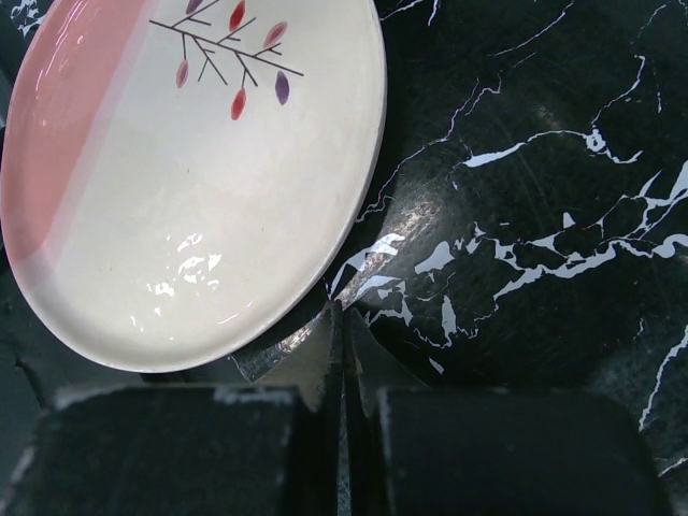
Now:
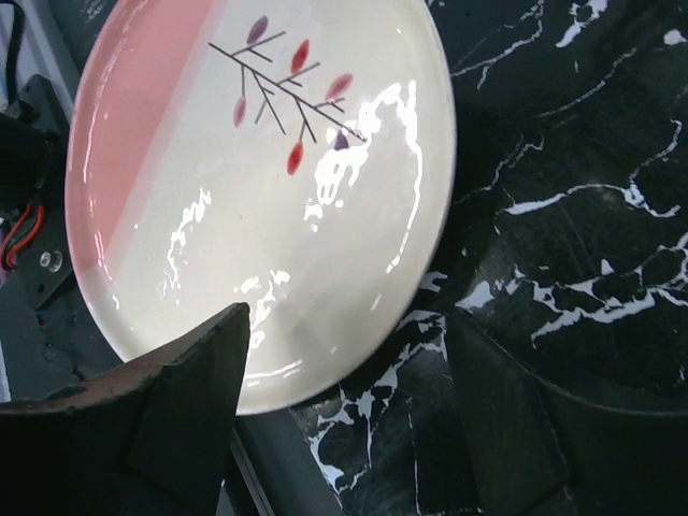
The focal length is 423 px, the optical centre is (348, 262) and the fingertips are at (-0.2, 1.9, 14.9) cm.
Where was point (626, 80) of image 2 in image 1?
[588, 9]
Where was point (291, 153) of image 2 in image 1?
[235, 100]
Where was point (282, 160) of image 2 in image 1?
[226, 108]
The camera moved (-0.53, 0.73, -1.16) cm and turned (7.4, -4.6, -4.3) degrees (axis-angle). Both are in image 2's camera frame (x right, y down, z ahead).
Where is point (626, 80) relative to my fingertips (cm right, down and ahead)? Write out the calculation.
Same point in image 1: (588, 9)
Lens distortion: small
Without the rotation = (588, 9) rotated by (-7.4, 4.6, 4.3) degrees = (634, 87)
Parallax in x = 634 - 626 = 8 px, too small to triangulate
Estimated depth ~ 14.6 cm
Right of the camera ~ 9.8 cm
Down from the camera ~ -6.4 cm
Offset = (right, down, depth) - fingertips = (9.8, -6.4, 14.6) - (-0.2, 1.9, 14.9) = (10.0, -8.3, -0.3) cm
Between the fingers? no
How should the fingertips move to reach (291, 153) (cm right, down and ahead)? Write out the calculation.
Same point in image 1: (235, 100)
Lens distortion: small
Without the rotation = (235, 100) rotated by (-7.4, 4.6, 4.3) degrees = (284, 156)
Parallax in x = 284 - 291 = -7 px, too small to triangulate
Estimated depth ~ 17.0 cm
Right of the camera = (x - centre x) * depth / focal length = (291 - 348) * 17.0 / 423 = -2.3 cm
Down from the camera = (y - centre y) * depth / focal length = (153 - 262) * 17.0 / 423 = -4.4 cm
Offset = (right, down, depth) - fingertips = (-2.3, -4.4, 17.0) - (-0.2, 1.9, 14.9) = (-2.1, -6.3, 2.1) cm
Between the fingers? no
